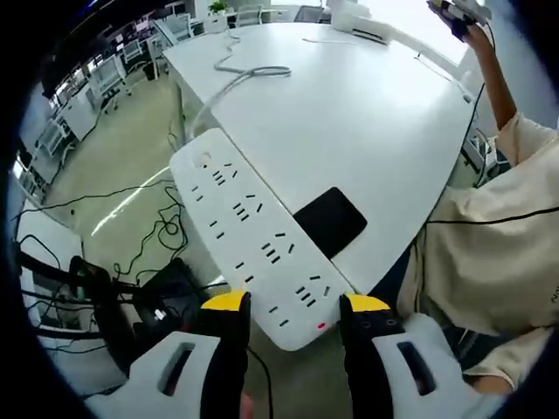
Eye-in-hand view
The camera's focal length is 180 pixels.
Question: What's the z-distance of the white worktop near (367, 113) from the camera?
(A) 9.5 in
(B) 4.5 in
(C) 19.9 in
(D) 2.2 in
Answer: (A) 9.5 in

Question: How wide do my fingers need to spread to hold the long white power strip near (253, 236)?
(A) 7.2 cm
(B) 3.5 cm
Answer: (A) 7.2 cm

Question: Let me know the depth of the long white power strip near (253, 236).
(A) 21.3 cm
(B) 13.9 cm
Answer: (B) 13.9 cm

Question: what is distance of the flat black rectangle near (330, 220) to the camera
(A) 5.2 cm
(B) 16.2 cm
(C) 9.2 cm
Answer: (B) 16.2 cm

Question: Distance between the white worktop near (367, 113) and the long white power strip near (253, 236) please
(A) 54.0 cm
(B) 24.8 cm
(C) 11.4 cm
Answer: (B) 24.8 cm

